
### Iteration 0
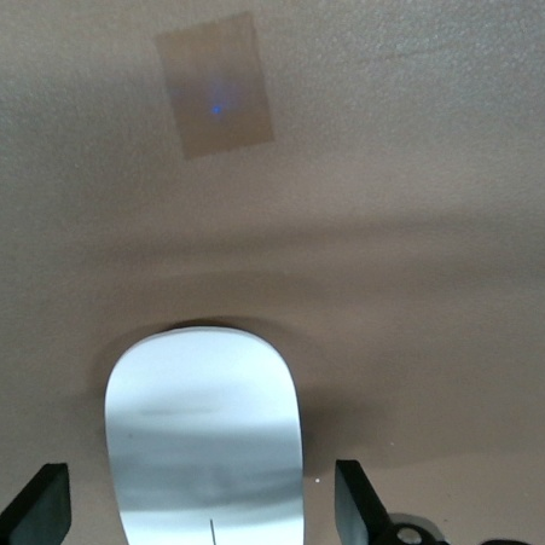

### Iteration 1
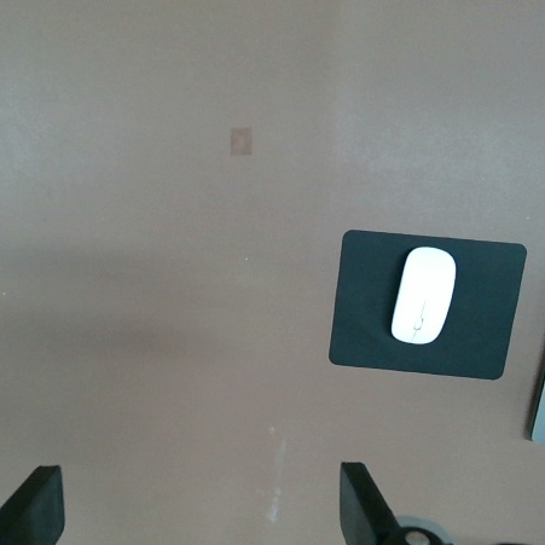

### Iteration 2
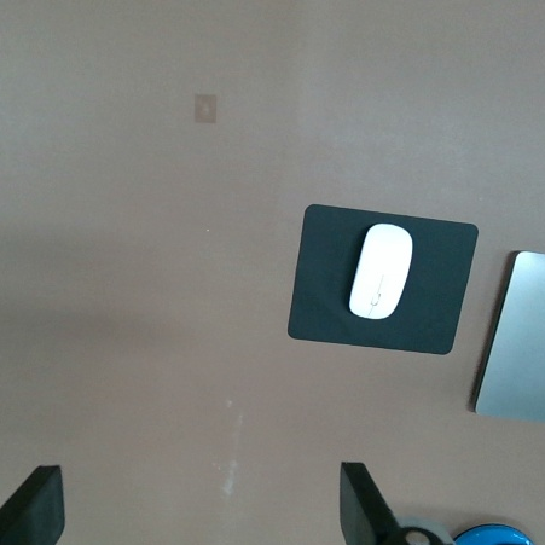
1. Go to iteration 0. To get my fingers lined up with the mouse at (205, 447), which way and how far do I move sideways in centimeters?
0.2 right
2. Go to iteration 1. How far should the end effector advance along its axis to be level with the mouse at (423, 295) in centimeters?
37.0
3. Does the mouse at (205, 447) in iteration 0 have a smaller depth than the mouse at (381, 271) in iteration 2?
Yes
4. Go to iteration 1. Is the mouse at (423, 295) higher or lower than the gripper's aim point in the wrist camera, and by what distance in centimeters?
3.0 up
